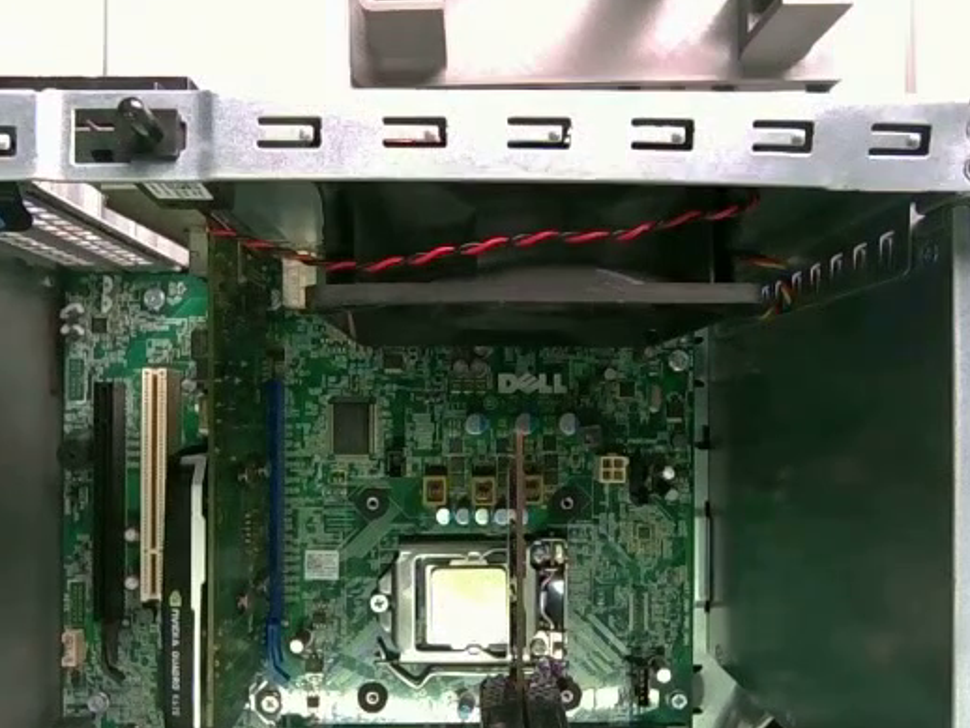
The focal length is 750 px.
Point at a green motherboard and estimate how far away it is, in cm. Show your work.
Location: (377, 480)
Edge pixels: (64, 544), (691, 544)
Size in the image = 691 - 64 = 627 px
True size: about 24.3 cm
Distance = focal length * true size / size in the image = 750 * 24.3 / 627 = 29.1 cm
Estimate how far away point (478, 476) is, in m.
0.285
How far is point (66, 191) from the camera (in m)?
0.180
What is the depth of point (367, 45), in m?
0.285
